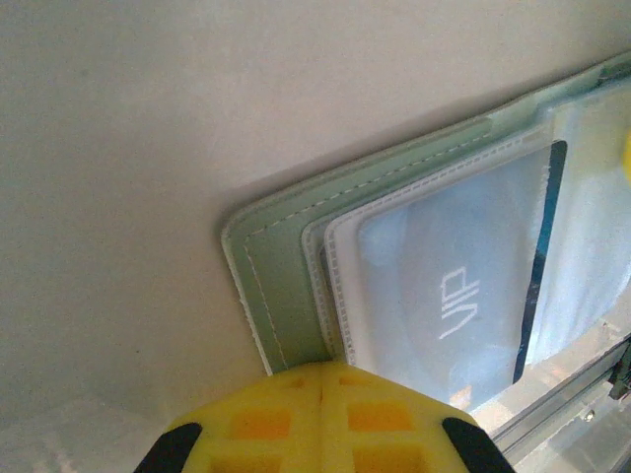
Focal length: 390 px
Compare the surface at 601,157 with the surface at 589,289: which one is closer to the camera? the surface at 601,157
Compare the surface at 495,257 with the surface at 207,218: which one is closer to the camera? the surface at 207,218
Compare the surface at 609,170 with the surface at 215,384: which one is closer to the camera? the surface at 215,384
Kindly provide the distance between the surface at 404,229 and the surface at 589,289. 4.7 inches
